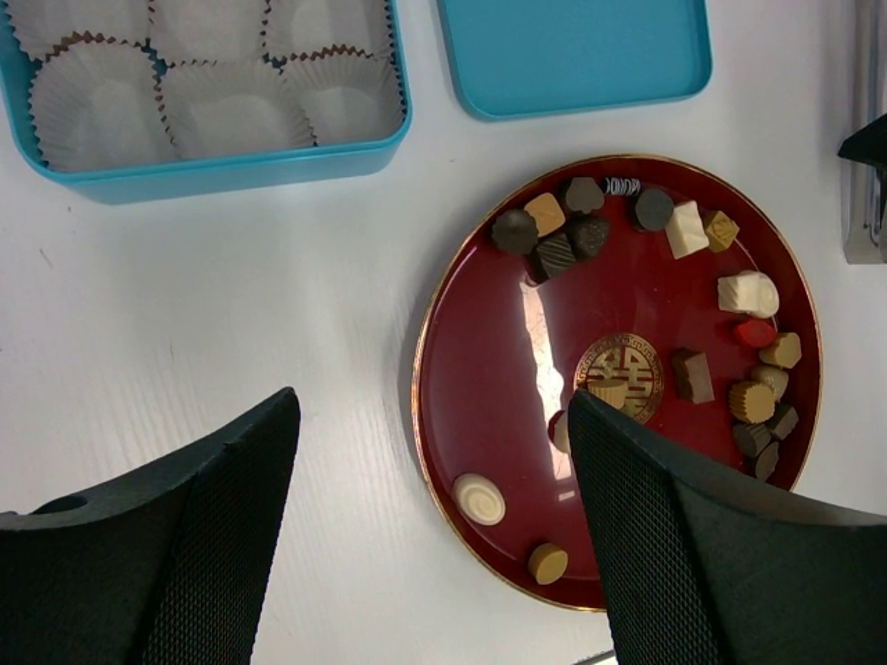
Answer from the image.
Query: Discarding the one that sits higher in the picture, which of the gold emblem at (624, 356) or the lid is kept?
Result: the gold emblem
Query: If a left-to-right scan line sweeps across the photo, does it pass the gripper after or before the lid?
Result: before
Query: With y growing downward, would a filter keeping objects whose y is smaller than the y of the lid keep the gold emblem?
Result: no
